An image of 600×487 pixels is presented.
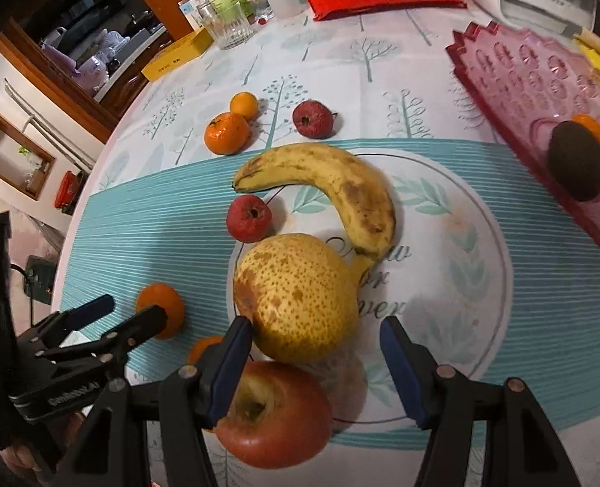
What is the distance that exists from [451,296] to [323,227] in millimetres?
100

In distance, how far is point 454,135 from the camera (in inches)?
6.87

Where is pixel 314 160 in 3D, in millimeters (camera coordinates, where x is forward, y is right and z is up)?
(168, 9, 56)

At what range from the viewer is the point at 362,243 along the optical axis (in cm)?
14.9

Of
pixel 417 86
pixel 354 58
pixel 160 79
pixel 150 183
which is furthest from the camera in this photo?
pixel 160 79

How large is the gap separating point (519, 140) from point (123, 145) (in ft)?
1.820

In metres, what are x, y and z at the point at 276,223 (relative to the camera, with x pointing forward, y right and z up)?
(0.197, -0.018, 0.015)

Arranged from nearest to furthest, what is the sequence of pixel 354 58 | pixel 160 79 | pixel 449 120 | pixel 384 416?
pixel 384 416, pixel 449 120, pixel 354 58, pixel 160 79

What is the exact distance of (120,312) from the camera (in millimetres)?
228

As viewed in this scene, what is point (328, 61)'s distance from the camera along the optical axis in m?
0.263

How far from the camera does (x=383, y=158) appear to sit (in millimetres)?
187

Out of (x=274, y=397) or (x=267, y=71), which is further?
(x=267, y=71)

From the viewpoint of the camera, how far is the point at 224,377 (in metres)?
0.074

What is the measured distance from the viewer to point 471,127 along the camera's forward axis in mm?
171

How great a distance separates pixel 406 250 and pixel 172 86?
525 millimetres

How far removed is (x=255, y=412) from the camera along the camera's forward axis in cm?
10.3

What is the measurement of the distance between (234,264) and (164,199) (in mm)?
136

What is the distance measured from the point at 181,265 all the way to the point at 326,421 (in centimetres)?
17.7

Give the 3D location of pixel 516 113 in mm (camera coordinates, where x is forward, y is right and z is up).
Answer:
(151, 197, 125)

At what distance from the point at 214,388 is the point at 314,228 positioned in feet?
0.443

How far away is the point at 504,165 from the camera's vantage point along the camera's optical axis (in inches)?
5.94

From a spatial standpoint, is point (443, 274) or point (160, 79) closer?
point (443, 274)

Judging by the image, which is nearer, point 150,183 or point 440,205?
point 440,205
